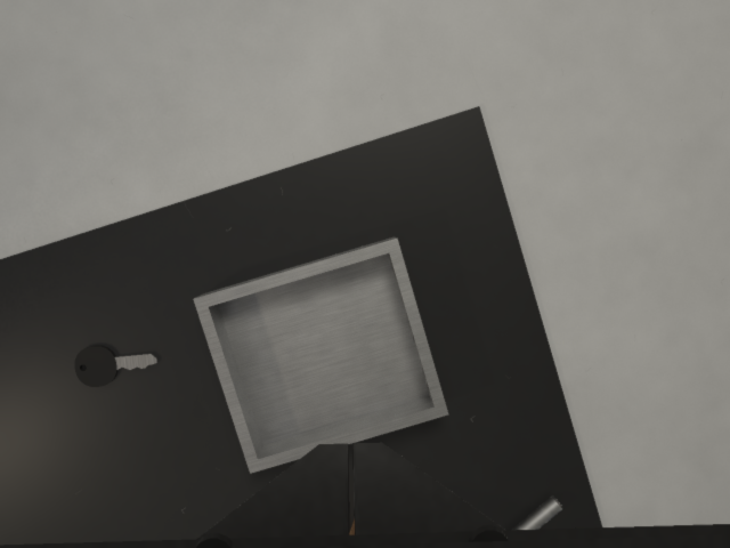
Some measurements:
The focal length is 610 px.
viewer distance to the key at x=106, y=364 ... 14.2 in
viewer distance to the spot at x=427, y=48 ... 13.9 in
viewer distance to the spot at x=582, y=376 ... 14.6 in
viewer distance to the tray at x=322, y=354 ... 14.2 in
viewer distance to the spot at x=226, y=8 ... 13.7 in
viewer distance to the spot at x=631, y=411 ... 14.7 in
